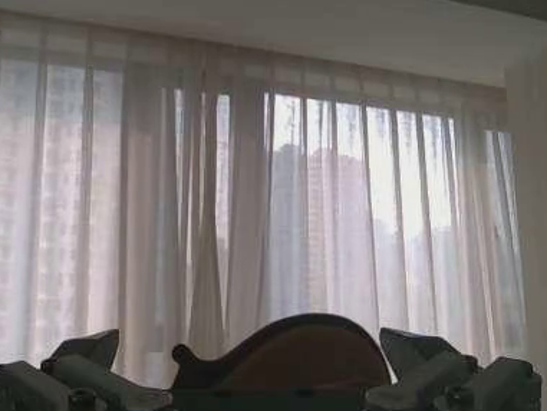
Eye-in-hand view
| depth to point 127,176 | 2.5 metres |
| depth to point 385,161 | 3.1 metres |
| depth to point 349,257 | 2.9 metres |
